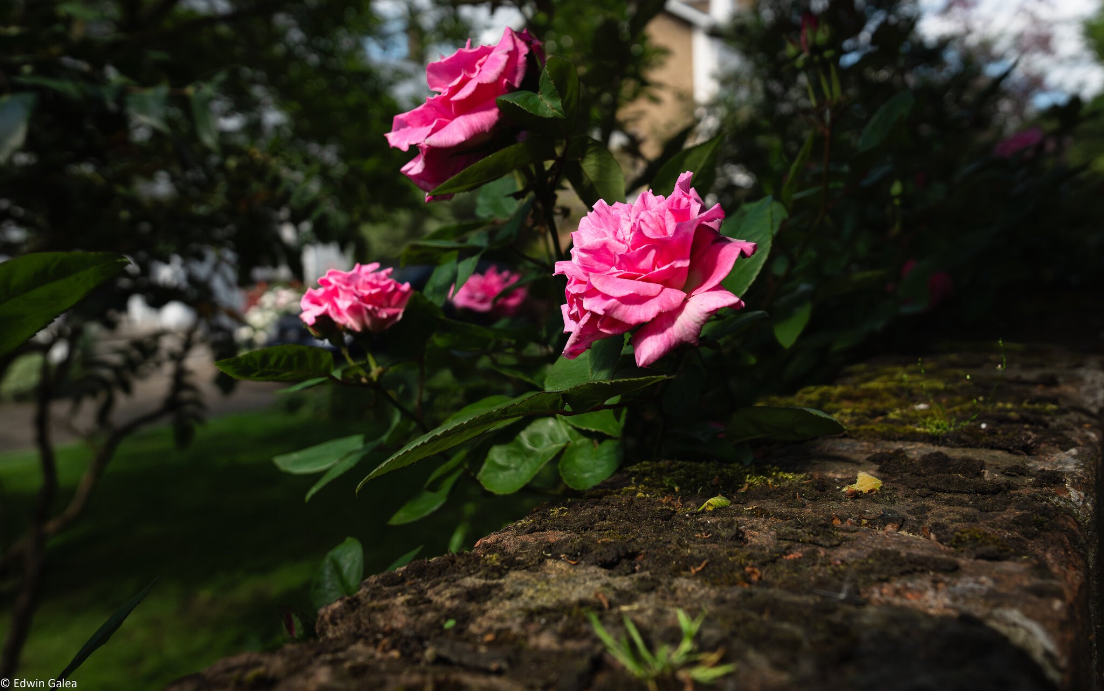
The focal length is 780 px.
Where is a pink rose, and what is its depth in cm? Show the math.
Pixel: (648, 272)
Opposite edges: (564, 329), (723, 218)
Apparent span = √((723 - 564)² + (329 - 218)²) = 194 px
Real span ≈ 7.9 cm
Depth = focal length · real span / apparent span = 780 · 7.9 / 194 = 31.8 cm
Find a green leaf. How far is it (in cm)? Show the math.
Pixel: (504, 415)
Opposite edges: (357, 488), (666, 377)
Apparent span = √((666 - 357)² + (488 - 377)²) = 328 px
Real span ≈ 13.0 cm
Depth = focal length · real span / apparent span = 780 · 13.0 / 328 = 30.9 cm
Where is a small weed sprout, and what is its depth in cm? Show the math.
Pixel: (663, 654)
Opposite edges: (594, 632), (734, 669)
Apparent span = √((734 - 594)² + (669 - 632)²) = 145 px
Real span ≈ 4.2 cm
Depth = focal length · real span / apparent span = 780 · 4.2 / 145 = 22.6 cm
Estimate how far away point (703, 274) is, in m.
0.320
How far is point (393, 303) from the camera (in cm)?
43.4
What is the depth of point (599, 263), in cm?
32.2
